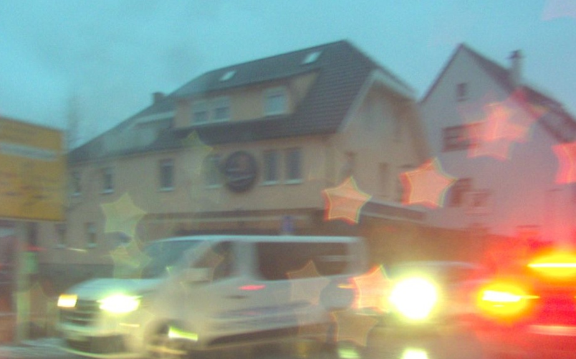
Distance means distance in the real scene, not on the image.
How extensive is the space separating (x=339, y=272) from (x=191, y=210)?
17060 mm

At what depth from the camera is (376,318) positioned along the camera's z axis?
13.2m

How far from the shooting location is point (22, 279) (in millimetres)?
13863

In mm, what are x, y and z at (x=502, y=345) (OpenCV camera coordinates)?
(2854, 2208, 8933)

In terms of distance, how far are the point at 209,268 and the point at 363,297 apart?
3.64 metres

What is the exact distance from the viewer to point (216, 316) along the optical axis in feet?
28.9

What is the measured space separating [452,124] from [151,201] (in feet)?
60.8

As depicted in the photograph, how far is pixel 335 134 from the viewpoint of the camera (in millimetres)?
25805

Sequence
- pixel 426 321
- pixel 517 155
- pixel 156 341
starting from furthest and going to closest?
1. pixel 517 155
2. pixel 426 321
3. pixel 156 341

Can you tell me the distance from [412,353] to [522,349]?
173cm

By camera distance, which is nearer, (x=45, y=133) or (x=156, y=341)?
(x=156, y=341)

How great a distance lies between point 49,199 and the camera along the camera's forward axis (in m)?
11.1

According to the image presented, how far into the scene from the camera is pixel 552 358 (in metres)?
8.57

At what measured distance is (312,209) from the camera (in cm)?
2492

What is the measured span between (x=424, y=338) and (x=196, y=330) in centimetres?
537

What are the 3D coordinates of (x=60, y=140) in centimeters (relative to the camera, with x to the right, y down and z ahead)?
(-429, -75, 1143)

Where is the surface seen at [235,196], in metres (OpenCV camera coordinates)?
(-2.20, 0.68, 26.35)

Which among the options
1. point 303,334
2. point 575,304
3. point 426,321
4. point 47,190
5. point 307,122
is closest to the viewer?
point 575,304

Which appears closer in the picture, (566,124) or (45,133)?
(45,133)

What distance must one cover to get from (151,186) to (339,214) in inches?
399

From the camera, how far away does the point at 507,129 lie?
36.1m

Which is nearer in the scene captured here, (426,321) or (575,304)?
(575,304)

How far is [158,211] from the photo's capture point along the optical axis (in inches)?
1095
